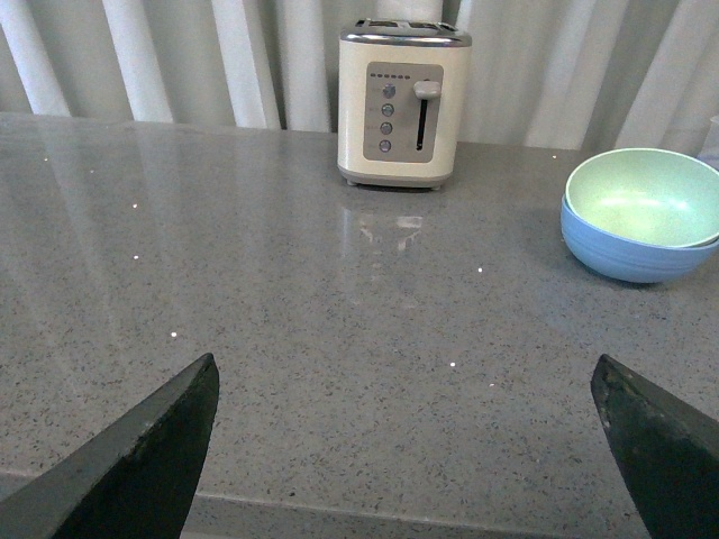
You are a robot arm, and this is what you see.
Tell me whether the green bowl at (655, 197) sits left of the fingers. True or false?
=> False
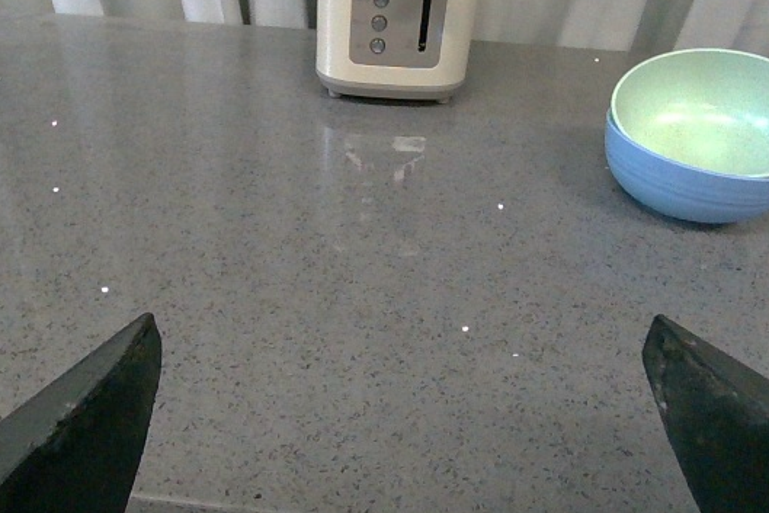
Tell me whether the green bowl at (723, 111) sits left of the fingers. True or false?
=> False
